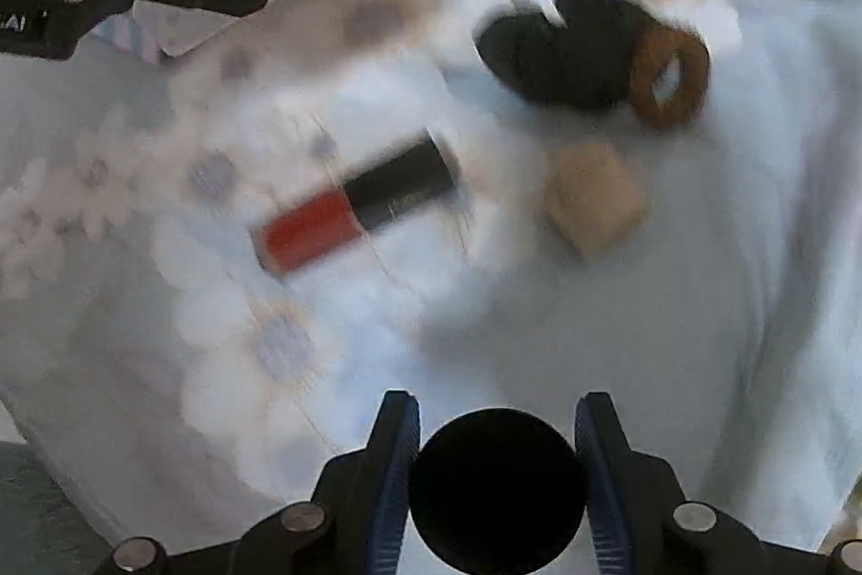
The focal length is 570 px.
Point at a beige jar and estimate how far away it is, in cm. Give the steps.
Pixel: (595, 203)
Opposite edges: (554, 159), (629, 234)
Apparent span = √((629 - 554)² + (234 - 159)²) = 106 px
Real span ≈ 4.1 cm
Distance from the camera = focal length × real span / apparent span = 570 × 4.1 / 106 = 22.0 cm
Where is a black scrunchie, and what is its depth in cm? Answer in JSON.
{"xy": [568, 46], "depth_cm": 22.0}
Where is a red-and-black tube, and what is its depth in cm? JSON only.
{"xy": [360, 212], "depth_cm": 21.9}
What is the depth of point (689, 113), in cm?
22.2
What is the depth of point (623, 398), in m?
0.197
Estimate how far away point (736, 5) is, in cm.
24.1
